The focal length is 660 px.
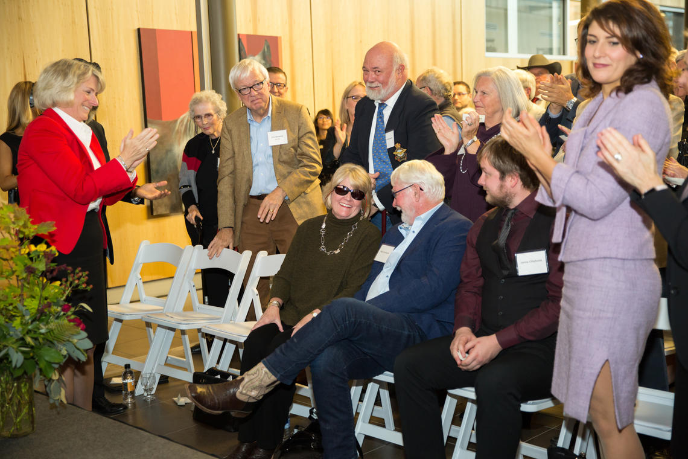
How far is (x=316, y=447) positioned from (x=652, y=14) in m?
2.20

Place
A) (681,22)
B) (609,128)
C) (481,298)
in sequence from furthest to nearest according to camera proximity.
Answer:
(681,22) → (481,298) → (609,128)

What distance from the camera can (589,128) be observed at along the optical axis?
1.90m

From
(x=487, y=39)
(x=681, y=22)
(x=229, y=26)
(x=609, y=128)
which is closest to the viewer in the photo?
(x=609, y=128)

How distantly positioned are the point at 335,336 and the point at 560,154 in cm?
139

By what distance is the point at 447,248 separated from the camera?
9.42 ft

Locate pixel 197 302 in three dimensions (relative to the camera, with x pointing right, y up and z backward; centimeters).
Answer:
(-94, -47, -425)

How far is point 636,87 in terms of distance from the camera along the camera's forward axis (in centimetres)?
183

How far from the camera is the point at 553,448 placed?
7.77 feet

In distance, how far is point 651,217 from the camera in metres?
1.67

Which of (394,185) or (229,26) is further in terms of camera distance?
(229,26)

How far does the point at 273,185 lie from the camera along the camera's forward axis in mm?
4395

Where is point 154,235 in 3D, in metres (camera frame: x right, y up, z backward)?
(-1.88, -0.06, -6.56)

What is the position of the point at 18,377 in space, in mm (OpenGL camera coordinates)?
(-918, -416, -1865)

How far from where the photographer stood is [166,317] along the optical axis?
3.90 metres

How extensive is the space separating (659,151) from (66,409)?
75.7 inches

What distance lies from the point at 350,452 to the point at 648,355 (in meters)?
1.33

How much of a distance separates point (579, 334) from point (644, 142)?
0.58 metres

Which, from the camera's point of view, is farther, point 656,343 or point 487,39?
point 487,39

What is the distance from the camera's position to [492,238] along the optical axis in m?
2.63

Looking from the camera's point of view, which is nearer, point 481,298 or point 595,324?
point 595,324

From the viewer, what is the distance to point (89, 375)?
3275mm

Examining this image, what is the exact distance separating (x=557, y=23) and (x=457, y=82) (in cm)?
418
